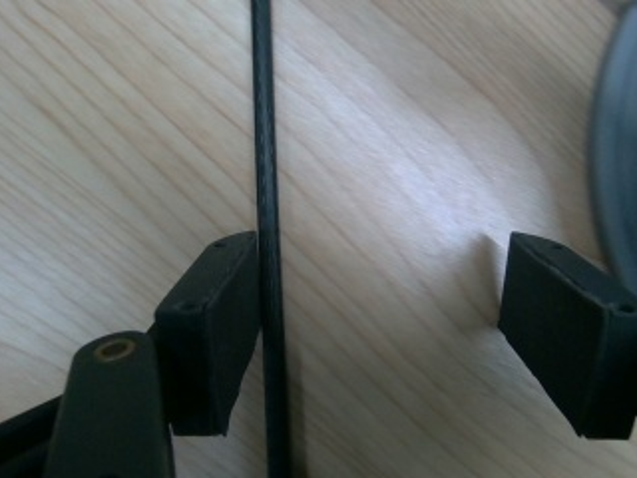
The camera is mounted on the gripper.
Operator: If I'm looking through this camera, how far away is the spot at pixel (319, 255)? Answer in a sentence.
Robot: The camera sees the spot at pixel (319, 255) at a depth of 108 millimeters.
Operator: If I'm looking through this camera, how far away is the spot at pixel (594, 279)? Answer in a sentence.
Robot: The camera sees the spot at pixel (594, 279) at a depth of 69 millimeters.
Operator: If I'm looking through this camera, how far away is the spot at pixel (100, 285)? Answer in a sentence.
Robot: The camera sees the spot at pixel (100, 285) at a depth of 109 millimeters.
Operator: If I'm looking through this camera, how far away is the spot at pixel (110, 46)? Answer in a sentence.
Robot: The camera sees the spot at pixel (110, 46) at a depth of 111 millimeters.
Operator: If I'm looking through this camera, how far away is the spot at pixel (22, 154)? Answer in a sentence.
Robot: The camera sees the spot at pixel (22, 154) at a depth of 111 millimeters.
